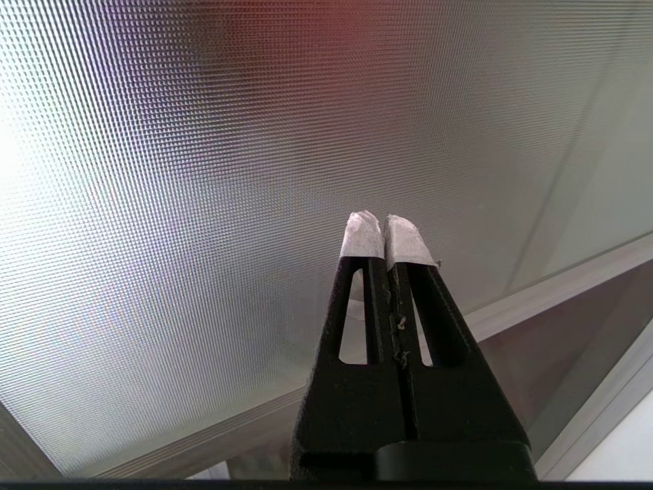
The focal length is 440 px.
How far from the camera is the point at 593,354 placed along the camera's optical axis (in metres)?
0.518

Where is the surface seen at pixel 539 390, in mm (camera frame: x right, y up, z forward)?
(287, -197, 578)

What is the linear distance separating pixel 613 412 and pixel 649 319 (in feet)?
0.659

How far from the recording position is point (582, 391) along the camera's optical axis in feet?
1.880

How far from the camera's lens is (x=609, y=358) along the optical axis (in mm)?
521

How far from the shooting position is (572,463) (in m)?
0.705

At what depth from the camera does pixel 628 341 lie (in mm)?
496

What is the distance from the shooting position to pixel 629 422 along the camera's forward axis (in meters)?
0.596

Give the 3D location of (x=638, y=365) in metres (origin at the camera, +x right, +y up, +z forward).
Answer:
(0.383, -0.148, 0.519)

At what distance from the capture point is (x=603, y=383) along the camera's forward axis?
555mm

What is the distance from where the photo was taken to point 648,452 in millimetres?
560

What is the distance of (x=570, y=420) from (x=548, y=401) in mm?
71

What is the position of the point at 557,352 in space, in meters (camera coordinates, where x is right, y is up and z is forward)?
(0.282, -0.131, 0.521)

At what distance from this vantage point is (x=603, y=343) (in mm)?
503
